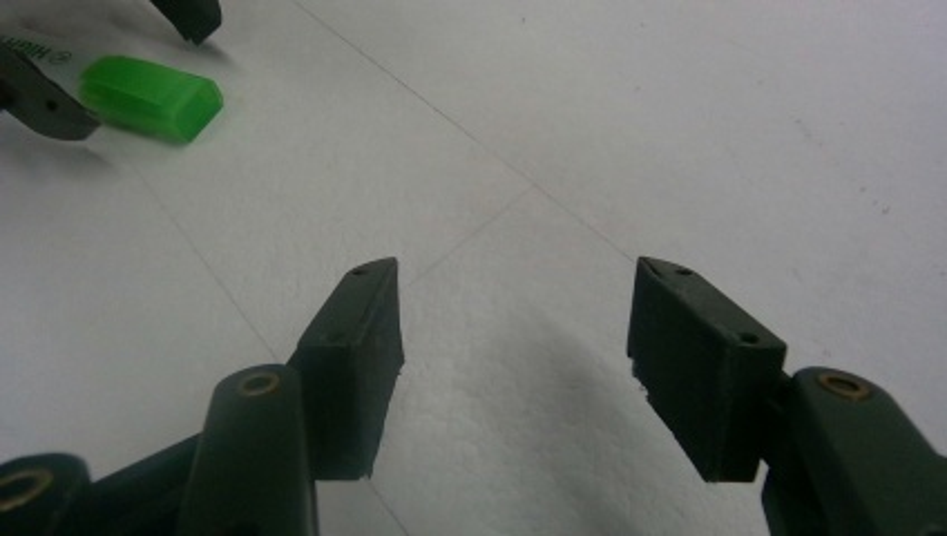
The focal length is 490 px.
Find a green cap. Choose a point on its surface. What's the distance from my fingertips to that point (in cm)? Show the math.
Where the fingertips would meet: pixel (510, 305), depth ≈ 11.2 cm
Green cap: pixel (161, 101), depth ≈ 15.8 cm
Ahead = object depth − fingertip depth = 15.8 − 11.2 = 4.6 cm
Right of the fingertips ≈ -11.1 cm
Down from the fingertips ≈ -6.4 cm
Total distance = √(ahead² + right² + down²) = √(4.6² + (-11.1)² + (-6.4)²) = 13.6 cm
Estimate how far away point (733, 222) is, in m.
0.148
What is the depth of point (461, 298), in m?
0.137
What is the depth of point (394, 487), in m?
0.113
